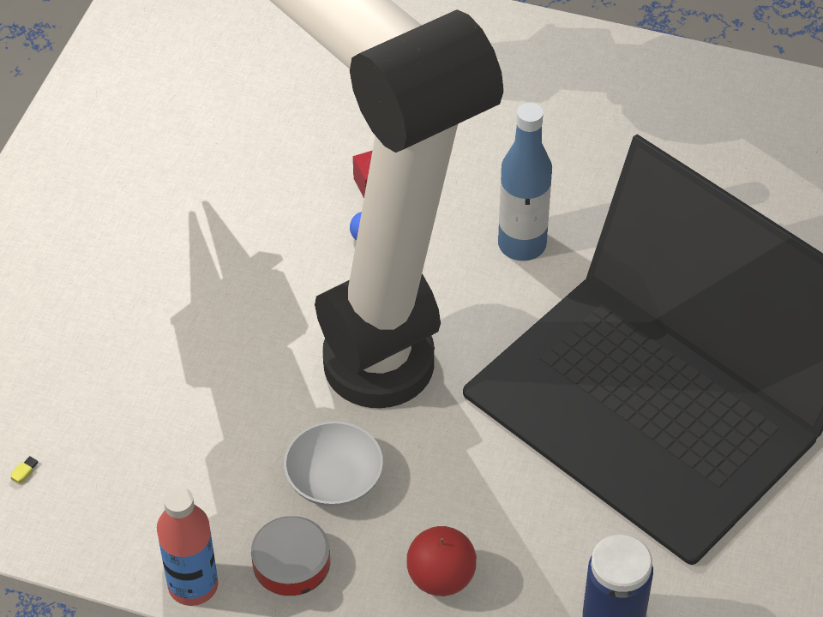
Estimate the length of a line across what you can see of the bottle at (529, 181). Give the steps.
True size ≈ 5.8 cm
Opposite edges: (500, 180), (550, 182)
Size in pixels = √((550 - 500)² + (182 - 180)²) = 50 px
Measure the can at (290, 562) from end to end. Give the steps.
True size ≈ 8.8 cm
Opposite edges: (290, 516), (290, 596)
Size in pixels = 596 - 516 = 80 px
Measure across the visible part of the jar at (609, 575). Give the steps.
True size ≈ 6.7 cm
Opposite edges: (587, 573), (651, 581)
Size in pixels = √((651 - 587)² + (581 - 573)²) = 64 px
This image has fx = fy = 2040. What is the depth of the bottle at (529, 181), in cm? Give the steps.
Distance from the camera = focal length · true size / size in pixels = 2040 · 5.8 / 50 = 236.6 cm
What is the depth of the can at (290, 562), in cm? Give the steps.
Distance from the camera = focal length · true size / size in pixels = 2040 · 8.8 / 80 = 224.4 cm
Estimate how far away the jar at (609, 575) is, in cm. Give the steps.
Distance from the camera = focal length · true size / size in pixels = 2040 · 6.7 / 64 = 213.6 cm
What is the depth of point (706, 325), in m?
2.365
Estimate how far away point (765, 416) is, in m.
2.336
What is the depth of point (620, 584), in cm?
207.5
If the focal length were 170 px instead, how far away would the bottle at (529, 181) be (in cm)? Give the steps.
Distance from the camera = focal length · true size / size in pixels = 170 · 5.8 / 50 = 19.7 cm
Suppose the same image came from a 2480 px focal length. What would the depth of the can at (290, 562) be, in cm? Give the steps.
Distance from the camera = focal length · true size / size in pixels = 2480 · 8.8 / 80 = 272.8 cm
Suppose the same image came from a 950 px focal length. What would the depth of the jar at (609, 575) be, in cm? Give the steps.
Distance from the camera = focal length · true size / size in pixels = 950 · 6.7 / 64 = 99.5 cm
